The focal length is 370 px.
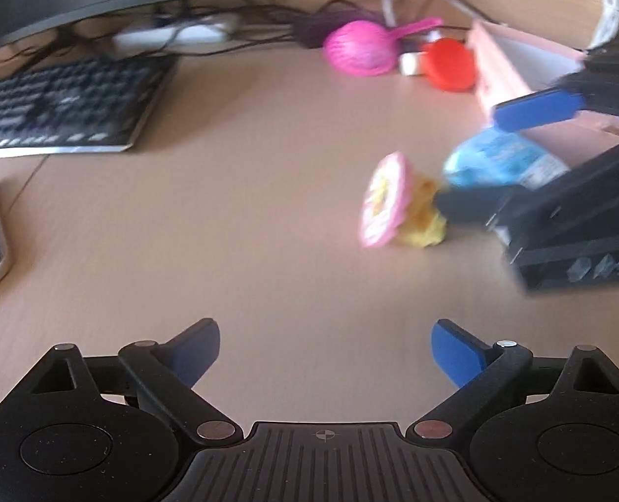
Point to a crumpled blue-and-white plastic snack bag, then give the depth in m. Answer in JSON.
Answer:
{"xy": [496, 157], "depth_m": 0.224}

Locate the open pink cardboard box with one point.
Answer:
[510, 61]

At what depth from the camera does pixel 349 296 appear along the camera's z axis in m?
0.208

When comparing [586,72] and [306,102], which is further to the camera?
[306,102]

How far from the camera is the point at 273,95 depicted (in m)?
0.336

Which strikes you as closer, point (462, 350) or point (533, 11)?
point (462, 350)

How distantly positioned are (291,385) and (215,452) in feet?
0.403

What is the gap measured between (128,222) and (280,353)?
142mm

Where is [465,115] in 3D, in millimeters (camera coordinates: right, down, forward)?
(154, -133, 326)

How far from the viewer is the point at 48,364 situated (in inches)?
3.06

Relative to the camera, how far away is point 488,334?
19.1 centimetres

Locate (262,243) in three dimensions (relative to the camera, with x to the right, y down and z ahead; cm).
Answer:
(-2.9, -0.5, 22.9)

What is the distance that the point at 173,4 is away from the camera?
1.332 feet

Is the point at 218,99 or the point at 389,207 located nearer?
the point at 389,207

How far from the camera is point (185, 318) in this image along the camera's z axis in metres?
0.196

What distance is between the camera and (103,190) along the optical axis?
0.840 feet

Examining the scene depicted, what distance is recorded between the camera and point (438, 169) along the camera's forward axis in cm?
27.5

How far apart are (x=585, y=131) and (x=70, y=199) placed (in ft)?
1.480

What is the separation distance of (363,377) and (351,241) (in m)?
0.087
